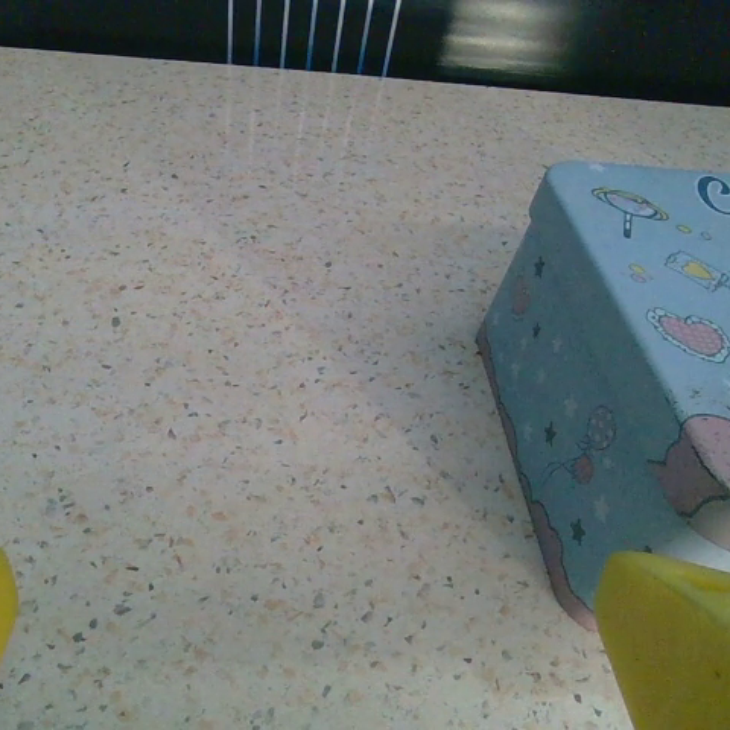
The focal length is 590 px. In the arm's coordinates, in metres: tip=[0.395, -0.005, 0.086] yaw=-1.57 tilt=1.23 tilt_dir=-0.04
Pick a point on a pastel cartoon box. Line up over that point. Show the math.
Pastel cartoon box: at (631, 333)
Spot straight below the gripper: (268, 705)
Error right in the picture ≈ 0.079 m
Error up in the picture ≈ 0.065 m
Picture right, in the arm's axes = (cos(yaw), sin(yaw)) = (cos(-1.57), sin(-1.57)) = (0.001, -1.000)
Picture up, in the arm's axes = (-sin(yaw), cos(yaw)) = (1.000, 0.001)
Move = error right × picture right + error up × picture up = 0.079 × (0.001, -1.000) + 0.065 × (1.000, 0.001) = (0.065, -0.079) m
New position = tip + move = (0.395, -0.005) + (0.065, -0.079) = (0.460, -0.084) m
Distance to move = √(0.065² + (-0.079)²) = 0.102 m
Lined up before the move (within 0.02 m)? 0.102 ≥ 0.02, so no
